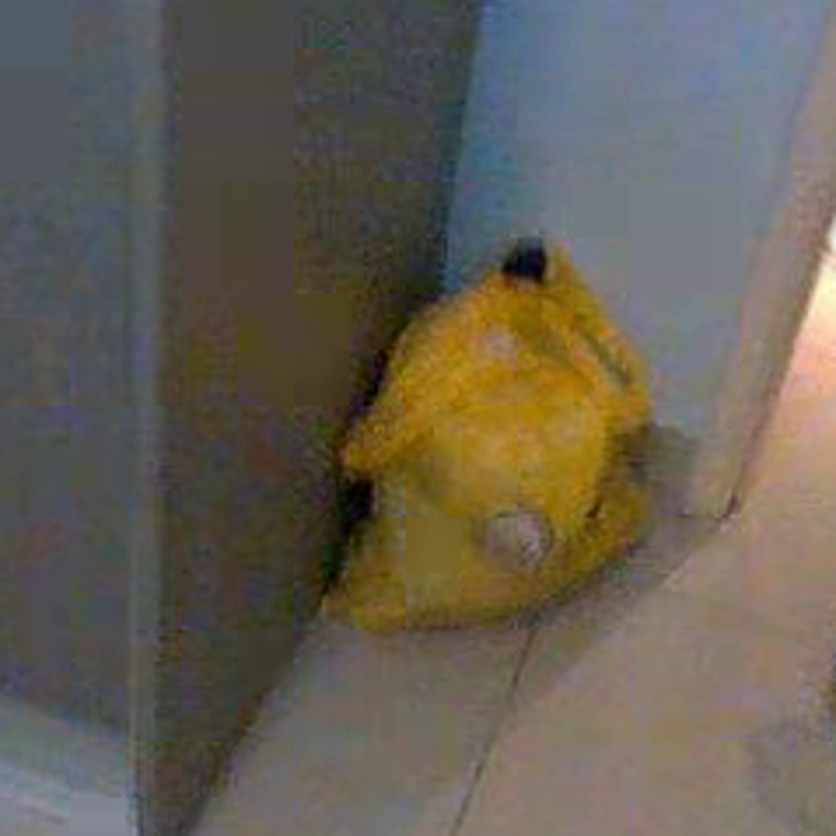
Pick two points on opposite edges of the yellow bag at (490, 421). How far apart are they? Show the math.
Actual span ≈ 25.3 cm
Edge pixels: (484, 617), (495, 274)
Span in pixels = √((495 − 484)² + (617 − 274)²) = 343 px
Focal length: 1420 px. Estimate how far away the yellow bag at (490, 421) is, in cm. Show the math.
Distance from the camera = focal length × actual span ÷ span in pixels = 1420 × 25.3 ÷ 343 = 104.7 cm
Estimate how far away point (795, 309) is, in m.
1.11
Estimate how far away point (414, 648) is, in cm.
109.6
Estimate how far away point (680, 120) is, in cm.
103.9
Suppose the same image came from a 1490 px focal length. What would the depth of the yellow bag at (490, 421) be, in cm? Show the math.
Distance from the camera = focal length × actual span ÷ span in pixels = 1490 × 25.3 ÷ 343 = 109.9 cm
